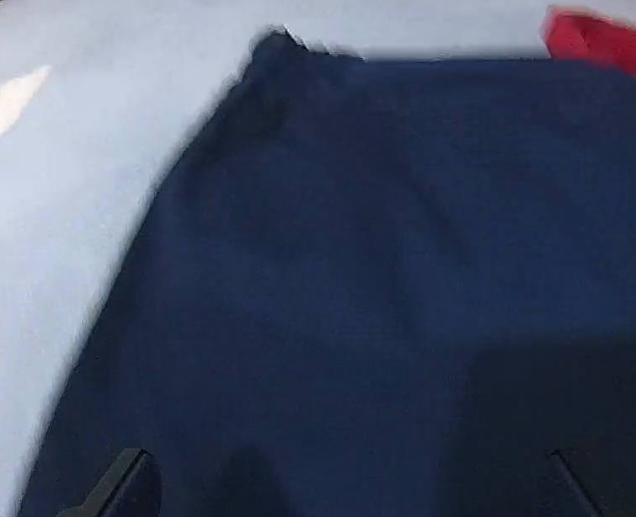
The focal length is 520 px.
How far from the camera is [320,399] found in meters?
0.155

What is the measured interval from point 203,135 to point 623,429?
0.640 feet

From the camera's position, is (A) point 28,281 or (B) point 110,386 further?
(A) point 28,281

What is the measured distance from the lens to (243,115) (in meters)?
0.221

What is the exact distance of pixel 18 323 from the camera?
0.198 meters

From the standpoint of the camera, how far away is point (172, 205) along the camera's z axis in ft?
0.640

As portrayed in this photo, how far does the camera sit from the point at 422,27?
0.303 metres

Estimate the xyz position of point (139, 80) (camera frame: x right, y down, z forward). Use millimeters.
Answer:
(-113, -114, 301)

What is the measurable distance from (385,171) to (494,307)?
72 millimetres

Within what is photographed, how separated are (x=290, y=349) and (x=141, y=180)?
127mm

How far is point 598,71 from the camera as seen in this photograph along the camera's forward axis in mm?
229

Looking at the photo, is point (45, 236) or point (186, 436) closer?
point (186, 436)

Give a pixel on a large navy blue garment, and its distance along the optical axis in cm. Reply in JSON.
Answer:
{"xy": [483, 270], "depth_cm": 17.1}

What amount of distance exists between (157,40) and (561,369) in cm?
32.7

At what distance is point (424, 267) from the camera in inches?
6.83

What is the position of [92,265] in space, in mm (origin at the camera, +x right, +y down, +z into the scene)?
(-99, 1, 212)

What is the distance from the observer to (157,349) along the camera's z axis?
0.164 metres

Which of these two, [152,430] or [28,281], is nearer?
[152,430]
